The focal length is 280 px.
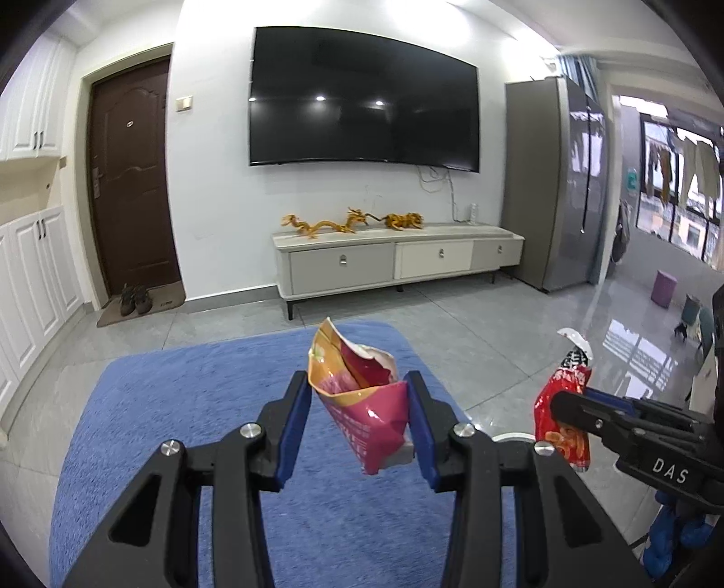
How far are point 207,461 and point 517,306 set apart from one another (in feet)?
6.36

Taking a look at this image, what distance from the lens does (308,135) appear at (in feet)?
4.24

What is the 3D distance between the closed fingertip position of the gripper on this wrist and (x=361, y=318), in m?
1.38

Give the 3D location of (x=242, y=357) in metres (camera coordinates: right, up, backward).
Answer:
(-0.192, -0.088, -0.427)

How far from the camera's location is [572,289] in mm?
1955

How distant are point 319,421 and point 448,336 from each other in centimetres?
114.4

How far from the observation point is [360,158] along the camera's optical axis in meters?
1.46

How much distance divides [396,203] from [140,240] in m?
2.03

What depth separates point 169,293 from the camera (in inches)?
69.14

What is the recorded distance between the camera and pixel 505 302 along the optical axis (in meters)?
1.70

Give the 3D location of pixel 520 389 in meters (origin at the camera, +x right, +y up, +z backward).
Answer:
(0.675, -0.357, -0.980)

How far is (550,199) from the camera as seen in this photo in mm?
1581

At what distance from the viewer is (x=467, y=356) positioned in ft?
3.93

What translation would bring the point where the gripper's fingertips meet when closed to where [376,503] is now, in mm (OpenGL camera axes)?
(18, -163, -93)

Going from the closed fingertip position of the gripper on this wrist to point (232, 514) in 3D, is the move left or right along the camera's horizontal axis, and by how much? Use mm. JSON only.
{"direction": "left", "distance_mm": 28}

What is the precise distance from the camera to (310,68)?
110.1cm

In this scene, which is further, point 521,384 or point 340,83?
point 340,83

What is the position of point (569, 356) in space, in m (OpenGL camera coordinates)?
(0.145, -0.036, -0.148)

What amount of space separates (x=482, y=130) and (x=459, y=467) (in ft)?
7.65

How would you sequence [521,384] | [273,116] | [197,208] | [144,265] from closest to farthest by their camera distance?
[521,384], [273,116], [197,208], [144,265]

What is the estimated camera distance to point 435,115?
4.797ft

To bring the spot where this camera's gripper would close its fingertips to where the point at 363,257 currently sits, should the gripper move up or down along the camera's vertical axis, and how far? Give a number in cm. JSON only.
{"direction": "up", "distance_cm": 28.8}

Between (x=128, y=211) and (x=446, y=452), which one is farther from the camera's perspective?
(x=128, y=211)

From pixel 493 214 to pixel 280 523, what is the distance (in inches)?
95.98

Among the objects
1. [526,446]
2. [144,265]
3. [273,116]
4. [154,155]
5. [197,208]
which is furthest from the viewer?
[144,265]

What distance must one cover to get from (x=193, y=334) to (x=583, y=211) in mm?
2896

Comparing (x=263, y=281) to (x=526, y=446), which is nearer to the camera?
(x=526, y=446)
